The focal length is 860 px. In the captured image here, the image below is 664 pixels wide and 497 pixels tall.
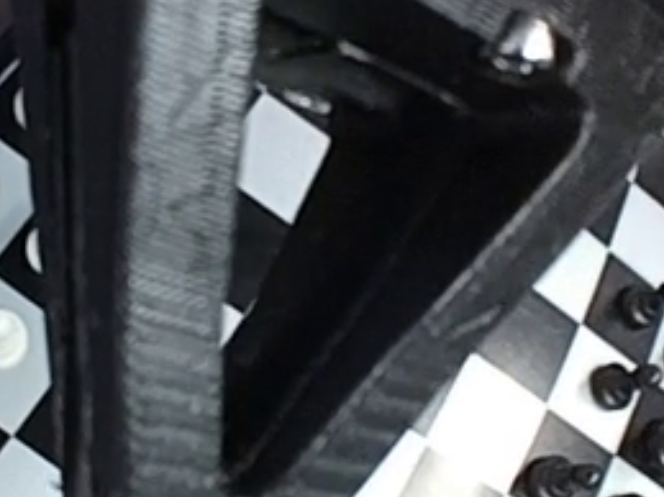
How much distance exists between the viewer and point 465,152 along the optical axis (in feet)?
0.295

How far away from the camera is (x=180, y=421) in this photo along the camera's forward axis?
71 millimetres

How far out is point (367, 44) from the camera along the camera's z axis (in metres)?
0.076

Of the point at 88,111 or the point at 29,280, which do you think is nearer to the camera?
the point at 88,111

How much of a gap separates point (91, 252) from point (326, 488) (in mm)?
33

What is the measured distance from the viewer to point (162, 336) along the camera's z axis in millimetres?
68

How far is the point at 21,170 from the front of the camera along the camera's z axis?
0.736 ft

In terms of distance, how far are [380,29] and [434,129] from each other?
0.025 meters

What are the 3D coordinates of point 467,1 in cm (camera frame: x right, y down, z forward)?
(1.1, -2.0, 6.8)

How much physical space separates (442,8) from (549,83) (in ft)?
0.051

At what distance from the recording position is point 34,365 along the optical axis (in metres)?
0.212

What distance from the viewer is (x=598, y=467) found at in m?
0.264

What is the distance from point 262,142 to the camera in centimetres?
25.5

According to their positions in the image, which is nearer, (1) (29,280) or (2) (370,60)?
(2) (370,60)

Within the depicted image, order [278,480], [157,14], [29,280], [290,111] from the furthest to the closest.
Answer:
[290,111] > [29,280] > [278,480] > [157,14]

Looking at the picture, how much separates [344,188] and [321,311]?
19mm

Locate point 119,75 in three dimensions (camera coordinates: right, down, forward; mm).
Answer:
(-15, -13, 61)

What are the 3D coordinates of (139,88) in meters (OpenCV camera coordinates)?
(-0.014, -0.011, 0.060)

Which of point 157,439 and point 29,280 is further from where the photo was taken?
point 29,280

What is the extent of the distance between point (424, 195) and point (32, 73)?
43mm

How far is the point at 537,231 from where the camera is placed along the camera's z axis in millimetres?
82

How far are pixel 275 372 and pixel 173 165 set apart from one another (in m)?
0.032

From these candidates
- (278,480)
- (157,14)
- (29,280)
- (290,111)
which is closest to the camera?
(157,14)
